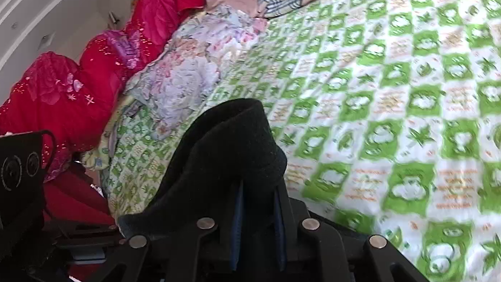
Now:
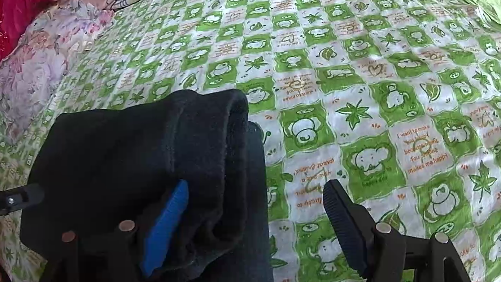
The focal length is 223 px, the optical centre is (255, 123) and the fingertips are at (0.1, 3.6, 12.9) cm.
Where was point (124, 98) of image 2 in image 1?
[275, 136]
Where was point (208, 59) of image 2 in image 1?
[369, 113]
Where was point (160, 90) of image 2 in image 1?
[314, 141]
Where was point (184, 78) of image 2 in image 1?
[340, 134]
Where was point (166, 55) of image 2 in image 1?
[323, 92]
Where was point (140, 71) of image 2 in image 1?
[295, 106]
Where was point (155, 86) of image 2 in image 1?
[309, 133]
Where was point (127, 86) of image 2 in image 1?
[279, 121]
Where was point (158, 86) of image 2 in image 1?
[311, 134]
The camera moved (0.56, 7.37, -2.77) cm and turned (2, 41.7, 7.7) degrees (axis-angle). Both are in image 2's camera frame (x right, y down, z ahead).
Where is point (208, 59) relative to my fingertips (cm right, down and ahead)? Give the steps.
Match in image 1: (369, 113)
Lens distortion: noticeable, but triangulation still works here
Corrected for the turn = (369, 113) rotated by (-2, -41.7, -7.7) degrees = (196, 118)
Parallax in y = 118 - 59 = 59 px
Pixels from centre = 118 - 123 = -5 px
Depth = (focal length · move down - pixels from centre · move ahead) / parallax = (223 · 7.37 - (-5) · (-2.77)) / 59 = (1643.51 - 13.85) / 59 = 1629.66 / 59 = 27.6 cm
Right of the camera ≈ -6.1 cm
Down from the camera ≈ -8.4 cm
From the fingertips = (right, down, depth) - fingertips = (-6.1, -8.4, 27.6) - (0.1, 3.6, 12.9) = (-6.2, -12.0, 14.7) cm
Would the fingertips close on that exact spot? no
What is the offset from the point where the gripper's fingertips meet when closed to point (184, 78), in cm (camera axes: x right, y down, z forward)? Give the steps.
Match in image 1: (340, 134)
Lens distortion: small
Corrected for the turn = (340, 134) rotated by (-2, -41.7, -7.7) degrees = (172, 142)
Parallax in y = 142 - 78 = 64 px
Pixels from centre = 142 - 123 = 19 px
Depth = (focal length · move down - pixels from centre · move ahead) / parallax = (223 · 7.37 - 19 · (-2.77)) / 64 = (1643.51 - (-52.63)) / 64 = 1696.14 / 64 = 26.5 cm
Right of the camera ≈ -8.8 cm
Down from the camera ≈ -5.6 cm
From the fingertips = (right, down, depth) - fingertips = (-8.8, -5.6, 26.5) - (0.1, 3.6, 12.9) = (-8.9, -9.2, 13.6) cm
Would the fingertips close on that exact spot? no
